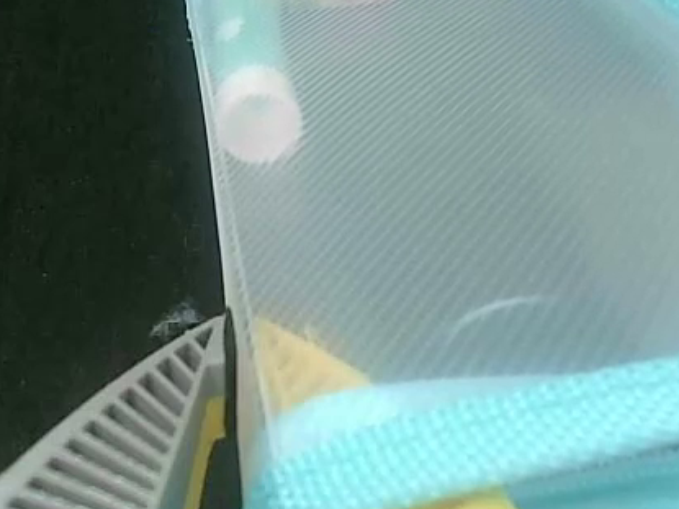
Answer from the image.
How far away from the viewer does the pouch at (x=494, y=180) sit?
around 206 mm

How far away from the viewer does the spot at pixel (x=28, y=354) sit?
around 240 mm

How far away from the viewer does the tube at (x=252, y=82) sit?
around 219 mm

